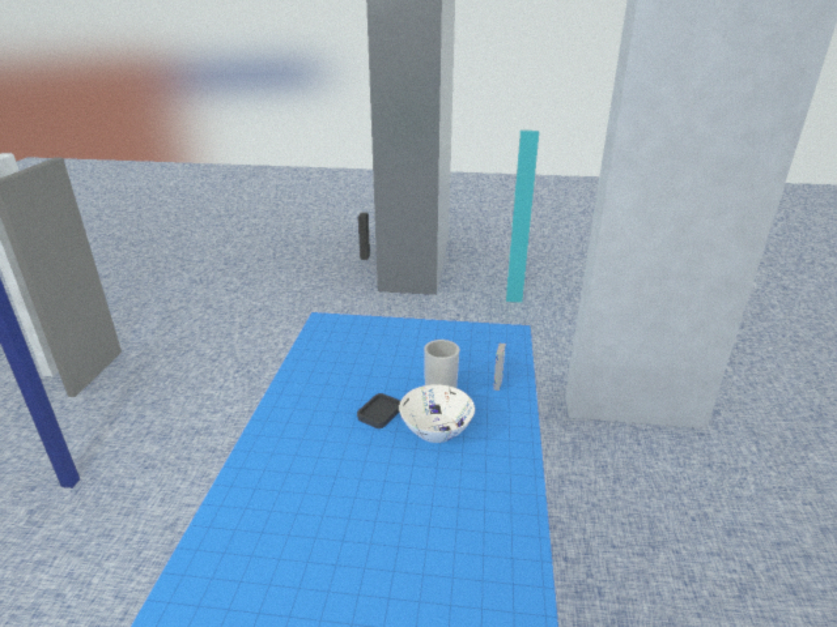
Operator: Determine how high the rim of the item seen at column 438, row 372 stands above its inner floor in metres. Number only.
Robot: 0.090
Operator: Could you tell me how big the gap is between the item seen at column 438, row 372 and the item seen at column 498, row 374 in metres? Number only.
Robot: 0.069
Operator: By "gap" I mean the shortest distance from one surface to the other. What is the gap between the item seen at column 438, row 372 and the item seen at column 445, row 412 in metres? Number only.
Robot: 0.007
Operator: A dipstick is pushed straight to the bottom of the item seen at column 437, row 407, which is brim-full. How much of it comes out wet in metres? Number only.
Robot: 0.044
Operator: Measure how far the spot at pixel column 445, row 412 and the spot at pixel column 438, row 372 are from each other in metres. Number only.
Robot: 0.070
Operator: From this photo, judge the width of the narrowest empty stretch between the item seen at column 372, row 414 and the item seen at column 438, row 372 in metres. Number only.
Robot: 0.054
